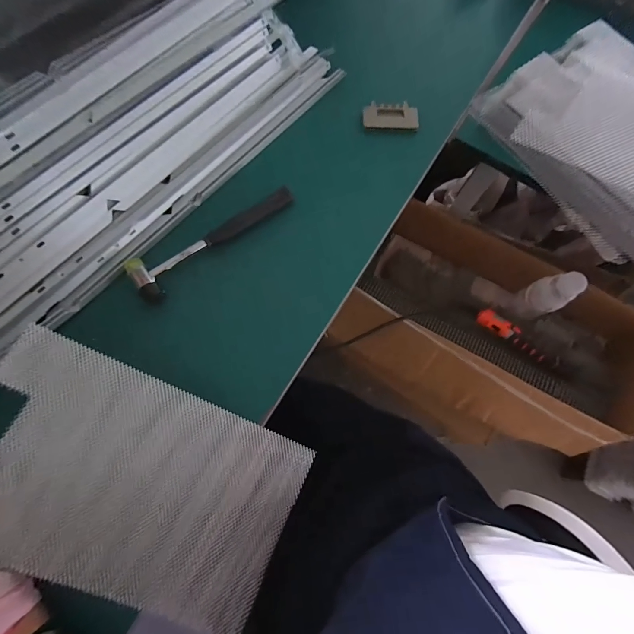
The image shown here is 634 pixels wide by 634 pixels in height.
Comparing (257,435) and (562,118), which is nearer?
(257,435)

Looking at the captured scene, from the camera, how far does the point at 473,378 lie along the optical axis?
2.142ft

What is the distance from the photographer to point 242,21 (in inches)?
17.98

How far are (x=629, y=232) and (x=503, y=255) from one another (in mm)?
329

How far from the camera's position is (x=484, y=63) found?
697mm

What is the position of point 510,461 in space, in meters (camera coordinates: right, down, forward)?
(0.755, 0.565, 1.278)

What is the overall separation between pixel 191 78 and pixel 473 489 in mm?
669

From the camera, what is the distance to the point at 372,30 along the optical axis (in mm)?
710

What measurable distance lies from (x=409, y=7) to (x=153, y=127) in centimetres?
62.7

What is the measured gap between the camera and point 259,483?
0.370 metres

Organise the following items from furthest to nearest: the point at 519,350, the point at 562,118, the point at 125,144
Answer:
the point at 519,350, the point at 562,118, the point at 125,144

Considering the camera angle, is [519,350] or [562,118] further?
[519,350]

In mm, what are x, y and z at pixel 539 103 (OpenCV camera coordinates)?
(312, -300, 460)

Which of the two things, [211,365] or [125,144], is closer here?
[125,144]

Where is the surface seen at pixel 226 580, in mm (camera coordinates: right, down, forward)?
(-95, 276, 344)

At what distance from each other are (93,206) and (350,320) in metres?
0.446

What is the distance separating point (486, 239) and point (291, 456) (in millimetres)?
680

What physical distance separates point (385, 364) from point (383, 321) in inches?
3.71

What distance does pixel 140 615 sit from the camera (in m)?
0.324

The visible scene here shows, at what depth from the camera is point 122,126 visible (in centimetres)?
39.8

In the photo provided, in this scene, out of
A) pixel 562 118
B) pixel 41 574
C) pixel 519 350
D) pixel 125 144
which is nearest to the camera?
pixel 41 574

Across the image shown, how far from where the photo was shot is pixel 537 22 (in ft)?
2.187

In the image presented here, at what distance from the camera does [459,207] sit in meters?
0.745
